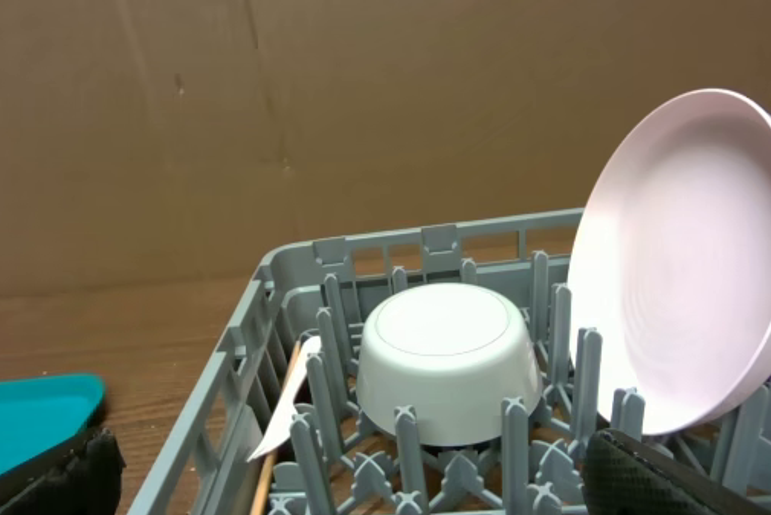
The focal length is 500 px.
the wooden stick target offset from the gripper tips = 0.054 m to the left, 0.167 m down, 0.140 m forward
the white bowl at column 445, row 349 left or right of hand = right
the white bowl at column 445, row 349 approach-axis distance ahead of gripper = 0.161 m
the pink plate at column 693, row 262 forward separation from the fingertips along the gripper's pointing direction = 0.172 m
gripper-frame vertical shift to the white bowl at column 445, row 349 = 0.081 m down
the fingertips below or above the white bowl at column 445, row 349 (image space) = below
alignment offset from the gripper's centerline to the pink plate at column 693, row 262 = 0.183 m to the right, 0.033 m down
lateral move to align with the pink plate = 0.183 m to the right
